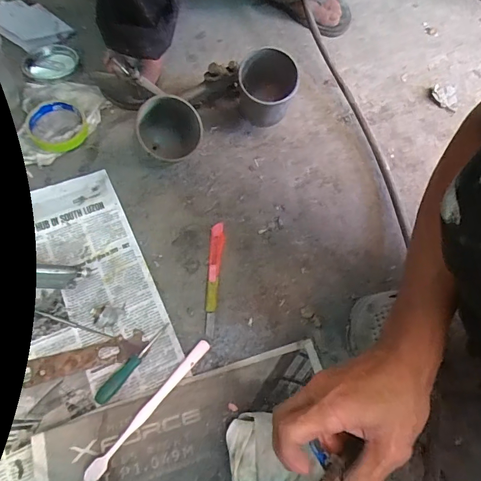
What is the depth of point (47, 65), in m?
0.681
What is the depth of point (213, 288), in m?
0.508
